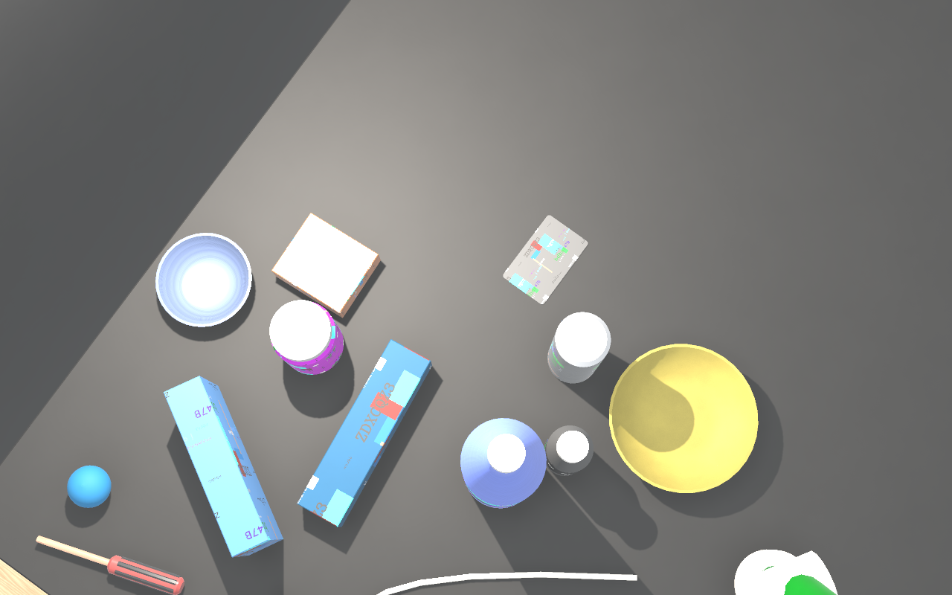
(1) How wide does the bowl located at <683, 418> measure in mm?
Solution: around 151 mm
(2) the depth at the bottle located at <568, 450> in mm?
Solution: around 1092 mm
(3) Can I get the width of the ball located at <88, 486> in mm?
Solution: around 42 mm
